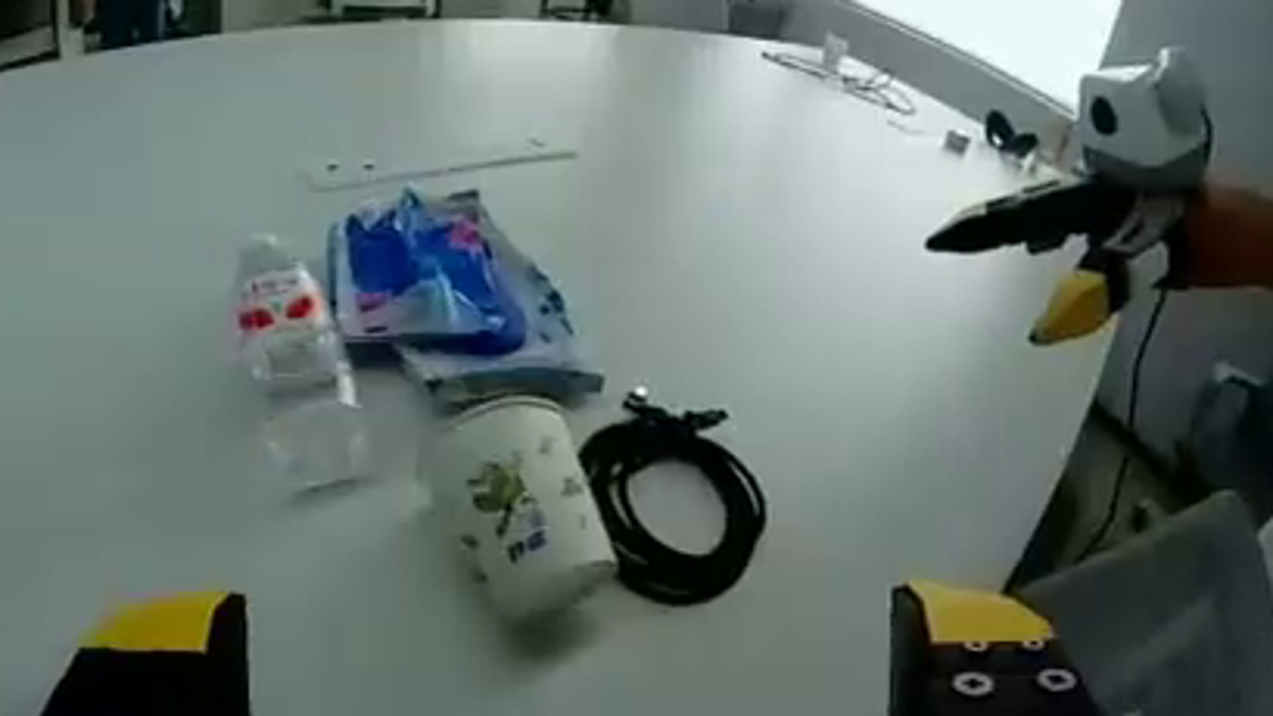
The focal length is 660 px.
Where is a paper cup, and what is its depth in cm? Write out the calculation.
Pixel: (505, 480)
Endpoints: (447, 533), (587, 482)
Span in pixels = sqrt((587 - 447)^2 + (533 - 482)^2) = 149 px
Physical span: about 6.4 cm
Depth = focal length * physical span / span in pixels = 660 * 6.4 / 149 = 28.3 cm
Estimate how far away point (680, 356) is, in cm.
44.9
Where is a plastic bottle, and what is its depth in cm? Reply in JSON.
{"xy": [291, 350], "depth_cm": 30.4}
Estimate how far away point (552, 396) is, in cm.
39.0
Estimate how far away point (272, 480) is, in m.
0.299
